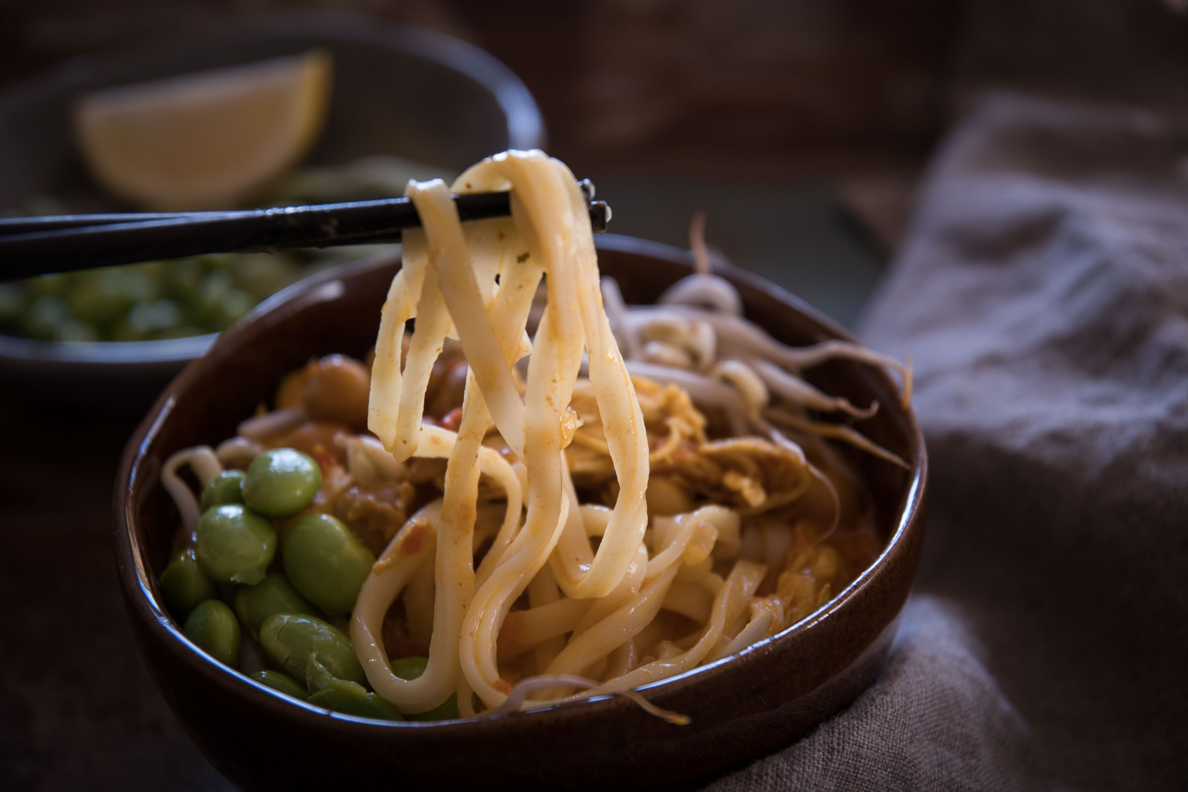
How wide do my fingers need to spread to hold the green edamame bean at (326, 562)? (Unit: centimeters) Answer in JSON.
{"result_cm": 1.2}
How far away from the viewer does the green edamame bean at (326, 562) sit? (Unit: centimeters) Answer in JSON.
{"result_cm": 18.3}
